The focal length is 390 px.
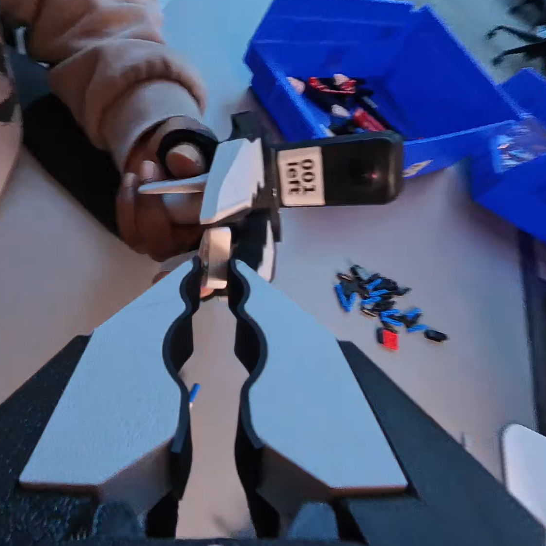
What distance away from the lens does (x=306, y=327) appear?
0.328ft

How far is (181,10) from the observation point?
510mm

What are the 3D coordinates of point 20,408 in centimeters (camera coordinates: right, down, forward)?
(-5.0, 2.7, 6.8)

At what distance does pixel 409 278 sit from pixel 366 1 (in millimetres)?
342

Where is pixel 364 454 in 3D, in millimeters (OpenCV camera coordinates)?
(15, 32, 69)

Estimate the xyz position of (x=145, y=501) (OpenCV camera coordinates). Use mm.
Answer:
(-23, 42, 65)

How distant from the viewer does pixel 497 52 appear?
11.018 ft

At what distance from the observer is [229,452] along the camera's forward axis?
279 mm

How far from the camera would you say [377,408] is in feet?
0.26

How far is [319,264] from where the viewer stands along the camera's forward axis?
415mm

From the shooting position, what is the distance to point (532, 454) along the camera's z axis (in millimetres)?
419

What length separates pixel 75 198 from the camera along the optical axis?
316mm

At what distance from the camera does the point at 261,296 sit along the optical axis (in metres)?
0.11
